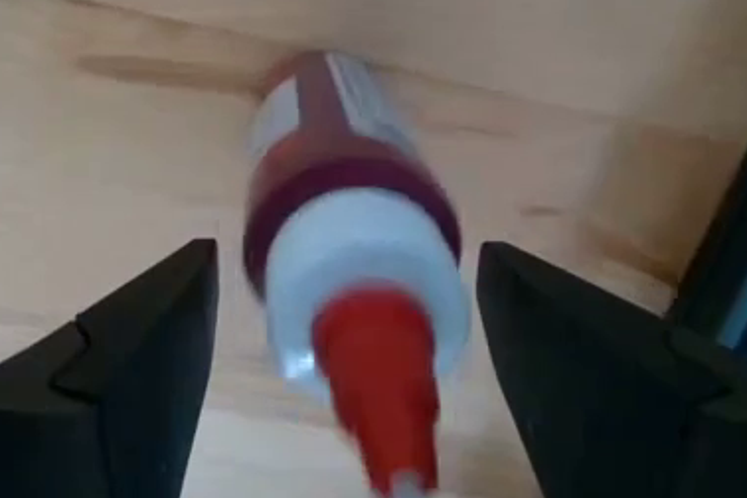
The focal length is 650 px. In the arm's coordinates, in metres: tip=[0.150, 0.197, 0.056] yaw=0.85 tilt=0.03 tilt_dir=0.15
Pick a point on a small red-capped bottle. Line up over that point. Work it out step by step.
Small red-capped bottle: at (352, 232)
Where the gripper would land: (327, 132)
Error right in the image ~ -0.004 m
Error up in the image ~ 0.018 m, after correcting for the viewing angle (in raw pixels, the point is below the landing spot)
Image right, in the arm's axes = (cos(yaw), sin(yaw)) = (cos(0.85), sin(0.85)) = (0.660, 0.751)
Image up, in the arm's axes = (-sin(yaw), cos(yaw)) = (-0.751, 0.660)
Move = error right * image right + error up * image up = -0.004 * (0.660, 0.751) + 0.018 * (-0.751, 0.660) = (-0.016, 0.009) m
Target = tip + move = (0.150, 0.197) + (-0.016, 0.009) = (0.134, 0.206) m
Length of the move = sqrt((-0.016)**2 + 0.009**2) = 0.018 m
Already lined up (within 0.02 m)? 0.018 < 0.02, so yes
